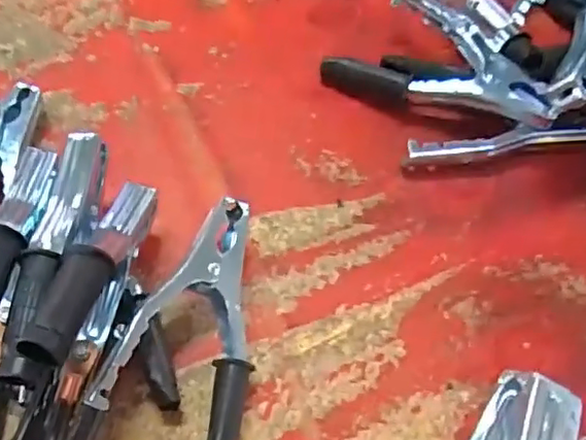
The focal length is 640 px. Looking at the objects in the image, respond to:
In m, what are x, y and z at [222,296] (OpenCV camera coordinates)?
(-0.037, 0.040, 0.332)

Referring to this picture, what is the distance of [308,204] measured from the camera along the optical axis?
41.5cm

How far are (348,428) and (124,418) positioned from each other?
0.392ft

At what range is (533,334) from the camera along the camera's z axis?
391 millimetres

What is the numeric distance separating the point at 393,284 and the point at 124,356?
0.563 ft

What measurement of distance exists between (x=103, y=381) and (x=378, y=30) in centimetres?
34.4

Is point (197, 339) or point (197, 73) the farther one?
point (197, 73)

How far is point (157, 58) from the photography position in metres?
0.453

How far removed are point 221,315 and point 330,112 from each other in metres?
0.182

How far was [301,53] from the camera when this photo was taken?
483 millimetres

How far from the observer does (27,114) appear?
381 mm

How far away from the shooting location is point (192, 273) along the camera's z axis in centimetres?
32.8

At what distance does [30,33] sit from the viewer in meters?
0.443

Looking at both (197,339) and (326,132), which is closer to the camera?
(197,339)

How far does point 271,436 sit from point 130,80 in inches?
10.07

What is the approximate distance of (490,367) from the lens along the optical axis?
14.58 inches

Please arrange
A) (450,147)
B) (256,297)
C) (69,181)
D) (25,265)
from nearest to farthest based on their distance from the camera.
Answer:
(25,265) → (69,181) → (256,297) → (450,147)

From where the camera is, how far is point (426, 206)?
0.428 m

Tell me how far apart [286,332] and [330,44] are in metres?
0.235

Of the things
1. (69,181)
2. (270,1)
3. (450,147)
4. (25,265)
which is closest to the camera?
(25,265)

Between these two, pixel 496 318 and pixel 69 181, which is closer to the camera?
pixel 69 181

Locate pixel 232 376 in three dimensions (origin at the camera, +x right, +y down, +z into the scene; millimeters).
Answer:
(-31, 80, 320)

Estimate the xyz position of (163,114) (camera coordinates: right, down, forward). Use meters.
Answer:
(-0.087, -0.069, 0.426)
